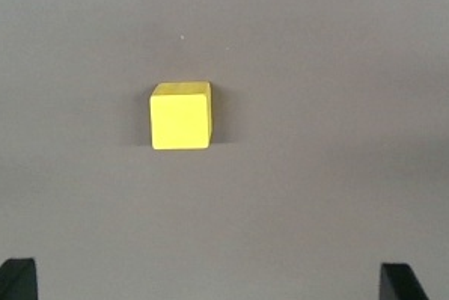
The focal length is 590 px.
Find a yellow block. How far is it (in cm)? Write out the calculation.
Position in the image: (180, 104)
Opposite edges: (151, 115), (210, 115)
Size in the image = 210 − 151 = 59 px
Actual size ≈ 5.1 cm
Distance = focal length × actual size ÷ size in the image = 590 × 5.1 ÷ 59 = 51.0 cm
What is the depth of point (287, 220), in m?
0.582
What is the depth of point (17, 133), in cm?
56.5
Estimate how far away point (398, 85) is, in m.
0.552
